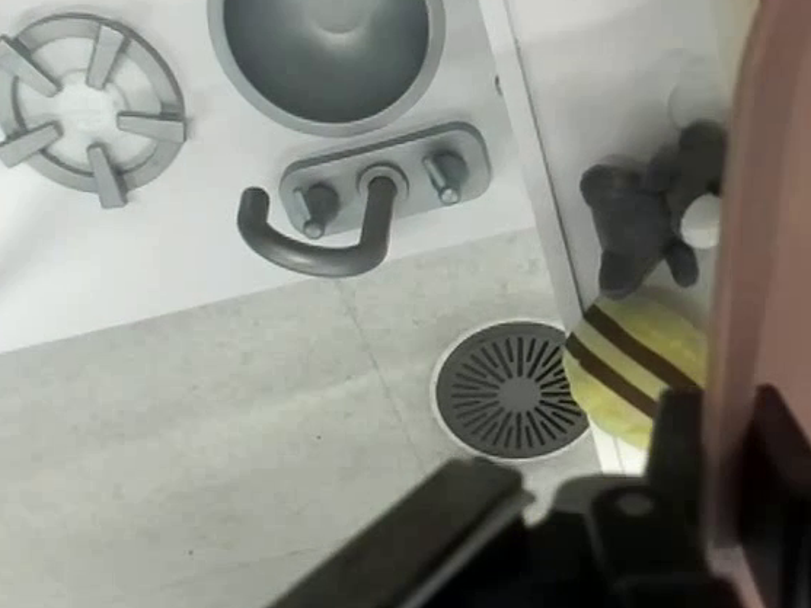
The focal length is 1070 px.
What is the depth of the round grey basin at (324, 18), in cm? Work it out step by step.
Real size ~ 15.9 cm
Endpoints: (210, 18), (441, 18)
Size in the image = 441 - 210 = 231 px
Distance from the camera = focal length * real size / size in the image = 1070 * 15.9 / 231 = 73.6 cm
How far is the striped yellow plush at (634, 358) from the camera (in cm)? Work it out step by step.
Real size ~ 5.1 cm
Endpoints: (585, 414), (675, 312)
Size in the image = sqrt((675 - 585)**2 + (414 - 312)**2) = 136 px
Distance from the camera = focal length * real size / size in the image = 1070 * 5.1 / 136 = 40.1 cm
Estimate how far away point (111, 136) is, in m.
0.762
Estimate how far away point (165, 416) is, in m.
1.462
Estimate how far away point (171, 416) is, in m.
1.463
